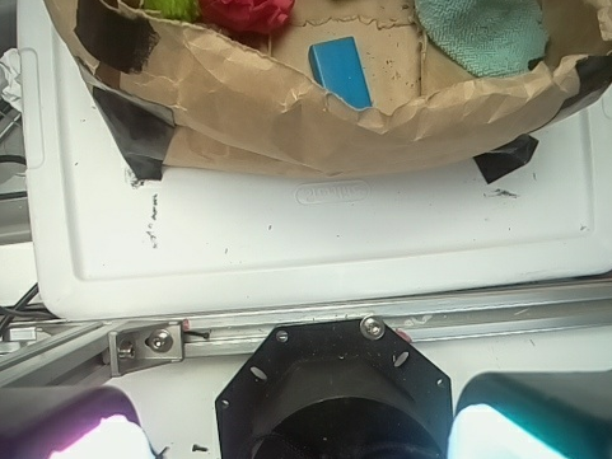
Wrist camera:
[request] Determine the additional camera distance of point (185, 151) over point (98, 57). Measure in millimeters. Roughly is fine.
[reply] 69mm.
[request] what is distance of the metal rail at (431, 317) to the camera
Measure in millimeters. Roughly is fine. If something is missing from the image, reply "skip".
[reply] 282mm.
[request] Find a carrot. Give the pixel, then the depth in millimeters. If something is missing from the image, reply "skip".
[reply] skip
